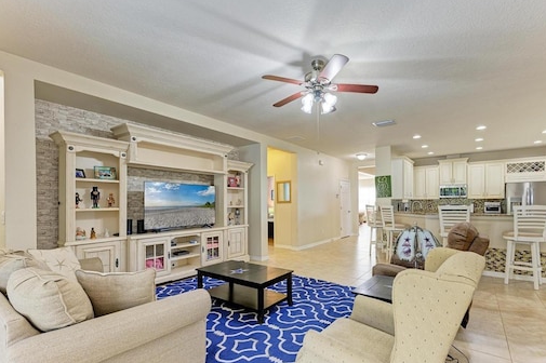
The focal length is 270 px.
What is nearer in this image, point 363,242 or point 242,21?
point 242,21

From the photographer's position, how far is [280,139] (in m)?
5.99

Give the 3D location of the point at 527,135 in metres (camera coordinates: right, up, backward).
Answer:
(5.35, 0.96, -5.08)

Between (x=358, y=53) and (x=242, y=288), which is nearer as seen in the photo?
(x=358, y=53)

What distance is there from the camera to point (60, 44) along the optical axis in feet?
8.84

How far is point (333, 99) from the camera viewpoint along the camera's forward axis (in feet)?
8.54

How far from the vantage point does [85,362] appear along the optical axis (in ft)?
4.12

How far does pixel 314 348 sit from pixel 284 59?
245cm

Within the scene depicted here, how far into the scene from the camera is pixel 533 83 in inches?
114

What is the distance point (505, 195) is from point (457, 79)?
506 centimetres

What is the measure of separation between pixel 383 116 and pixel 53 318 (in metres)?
4.34

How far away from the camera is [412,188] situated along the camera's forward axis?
24.6 feet

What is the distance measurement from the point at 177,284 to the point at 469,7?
4439mm

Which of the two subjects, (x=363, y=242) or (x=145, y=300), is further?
(x=363, y=242)

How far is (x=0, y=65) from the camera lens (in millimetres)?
2858

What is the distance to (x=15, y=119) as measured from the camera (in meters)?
2.91

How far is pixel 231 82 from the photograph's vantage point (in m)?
3.23

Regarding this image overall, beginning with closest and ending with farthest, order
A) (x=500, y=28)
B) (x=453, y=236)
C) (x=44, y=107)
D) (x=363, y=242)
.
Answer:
(x=500, y=28) → (x=453, y=236) → (x=44, y=107) → (x=363, y=242)

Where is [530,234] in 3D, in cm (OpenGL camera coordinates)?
(363, -75, -331)

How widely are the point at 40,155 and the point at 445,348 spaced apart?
439 cm

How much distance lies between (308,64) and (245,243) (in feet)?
11.9

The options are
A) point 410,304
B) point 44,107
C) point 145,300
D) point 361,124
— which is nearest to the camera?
point 410,304

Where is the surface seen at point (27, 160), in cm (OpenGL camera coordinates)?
(-239, 19, -293)
